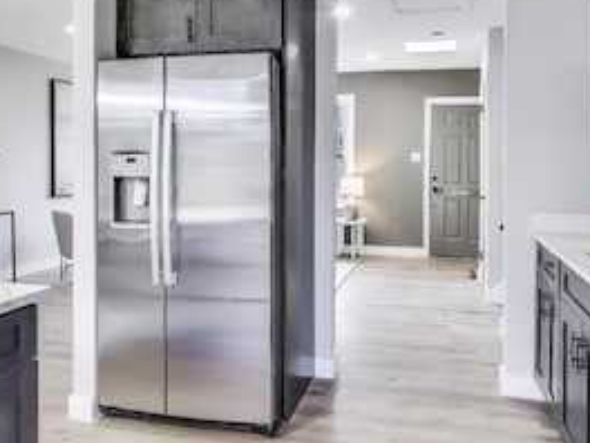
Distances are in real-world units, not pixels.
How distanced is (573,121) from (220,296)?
7.16 ft

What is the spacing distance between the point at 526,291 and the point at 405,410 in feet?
3.18

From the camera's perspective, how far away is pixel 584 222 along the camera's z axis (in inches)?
130

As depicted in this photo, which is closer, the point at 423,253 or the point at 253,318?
the point at 253,318

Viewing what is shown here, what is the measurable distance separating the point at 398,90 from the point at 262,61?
5.70m

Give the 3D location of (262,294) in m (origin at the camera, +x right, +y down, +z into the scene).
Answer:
(-0.16, 0.35, 2.90)

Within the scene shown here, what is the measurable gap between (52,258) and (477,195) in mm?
5591

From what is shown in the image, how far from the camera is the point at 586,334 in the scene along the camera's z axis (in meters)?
2.24

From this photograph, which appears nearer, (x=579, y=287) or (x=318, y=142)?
(x=579, y=287)

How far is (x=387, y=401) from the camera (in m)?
3.38

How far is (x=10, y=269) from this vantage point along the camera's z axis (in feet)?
21.7

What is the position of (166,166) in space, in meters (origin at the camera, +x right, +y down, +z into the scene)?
(-0.63, -0.28, 2.88)

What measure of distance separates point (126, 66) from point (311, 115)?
1124 mm

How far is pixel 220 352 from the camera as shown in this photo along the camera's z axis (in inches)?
117

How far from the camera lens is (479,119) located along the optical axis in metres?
7.87

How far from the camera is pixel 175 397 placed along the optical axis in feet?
10.0

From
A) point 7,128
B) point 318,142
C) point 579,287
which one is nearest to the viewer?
point 579,287

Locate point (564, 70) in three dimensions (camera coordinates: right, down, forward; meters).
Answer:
(1.52, -0.86, 3.28)

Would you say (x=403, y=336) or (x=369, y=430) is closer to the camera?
(x=369, y=430)

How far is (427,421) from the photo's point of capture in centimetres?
312

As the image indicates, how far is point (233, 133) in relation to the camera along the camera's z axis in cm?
284

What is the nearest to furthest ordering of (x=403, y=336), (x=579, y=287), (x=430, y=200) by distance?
1. (x=579, y=287)
2. (x=403, y=336)
3. (x=430, y=200)

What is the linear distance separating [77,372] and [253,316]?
1.05 metres
